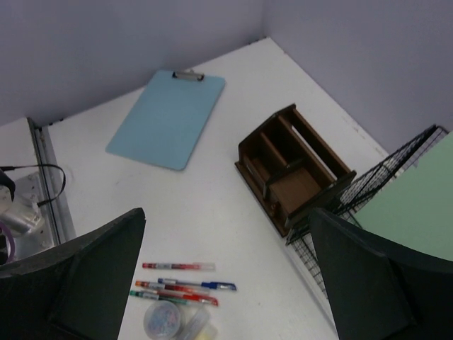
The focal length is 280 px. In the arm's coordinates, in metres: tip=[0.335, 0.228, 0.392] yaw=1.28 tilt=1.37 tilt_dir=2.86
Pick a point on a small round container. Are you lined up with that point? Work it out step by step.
Small round container: pixel (164, 319)
Spot straight below the gripper: (239, 298)
Gap right in the picture ≈ -0.123 m
Gap up in the picture ≈ -0.035 m
Picture right, in the arm's axes = (cos(yaw), sin(yaw)) = (cos(1.28), sin(1.28)) = (0.287, 0.958)
Picture up, in the arm's axes = (-sin(yaw), cos(yaw)) = (-0.958, 0.287)
Move = gap right × picture right + gap up × picture up = -0.123 × (0.287, 0.958) + (-0.035) × (-0.958, 0.287) = (-0.002, -0.128) m
New position = tip + move = (0.335, 0.228) + (-0.002, -0.128) = (0.333, 0.100) m
Length of the move = √((-0.002)² + (-0.128)²) = 0.128 m
Lined up (within 0.02 m)? 0.128 ≥ 0.02, so no
